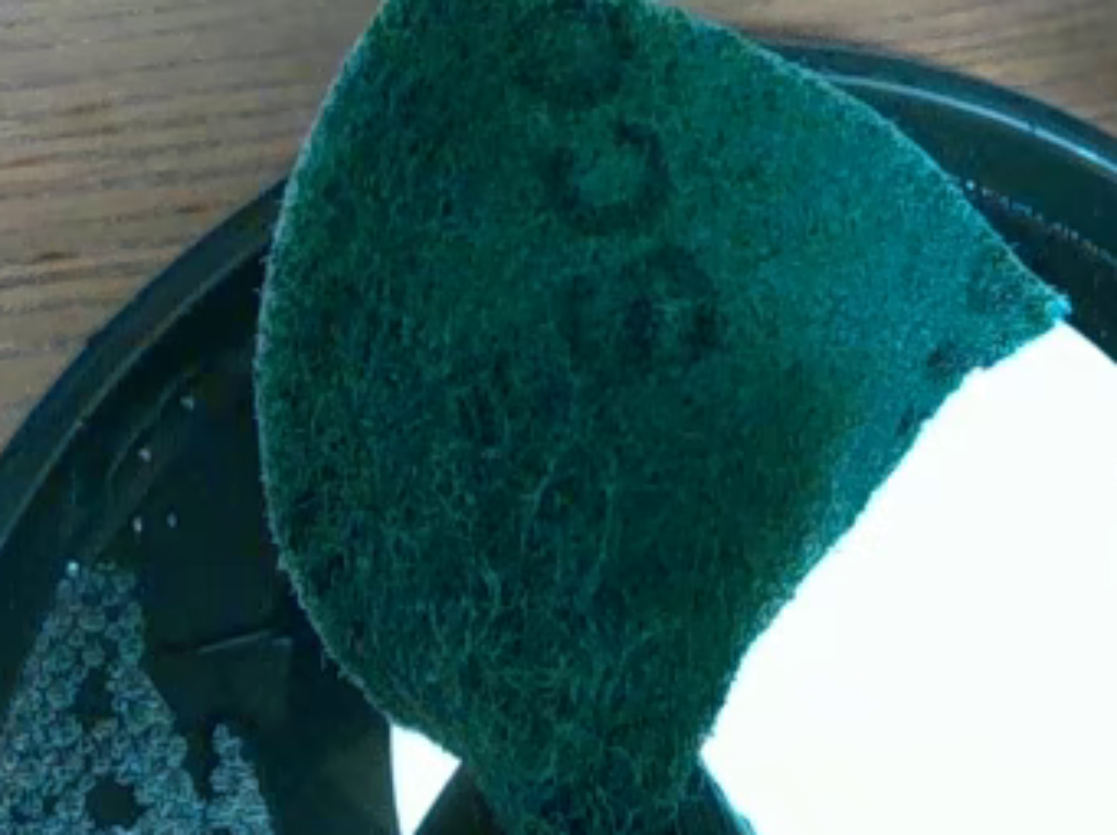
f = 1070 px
**Question:** In a right-to-left scan of the image, is the black tray near column 126, row 479 met before or after the midpoint?
**Answer:** After

**Question:** If the black tray near column 126, row 479 were pushed directly away from the centre of the photo, which way would it move in the image, right or left?
**Answer:** Left

